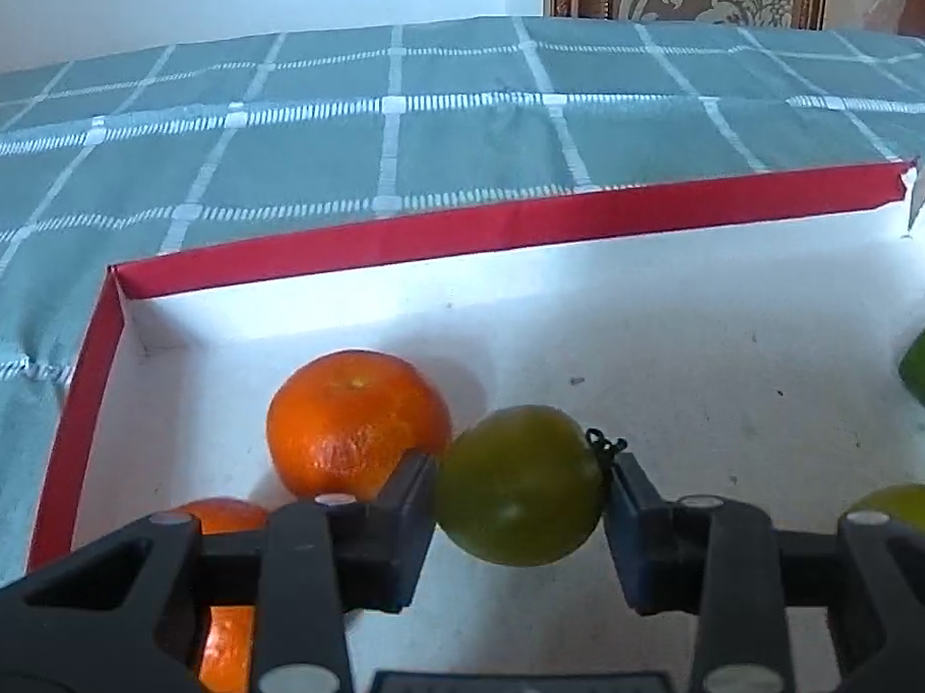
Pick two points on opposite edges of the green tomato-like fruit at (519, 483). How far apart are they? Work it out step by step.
Actual span ≈ 3.0 cm
Endpoints: (519, 406), (519, 566)
Span in pixels = 566 − 406 = 160 px
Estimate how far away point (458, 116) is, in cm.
40.3
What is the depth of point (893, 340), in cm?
24.5
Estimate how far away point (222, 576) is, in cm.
8.8
